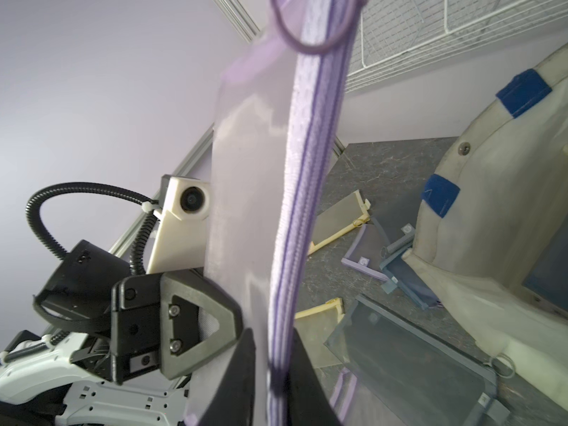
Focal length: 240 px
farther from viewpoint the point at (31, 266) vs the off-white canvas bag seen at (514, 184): point at (31, 266)
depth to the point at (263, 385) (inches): 3.1
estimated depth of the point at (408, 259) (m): 0.246
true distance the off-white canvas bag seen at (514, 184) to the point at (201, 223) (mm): 378
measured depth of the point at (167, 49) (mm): 608
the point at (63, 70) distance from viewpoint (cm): 51.1
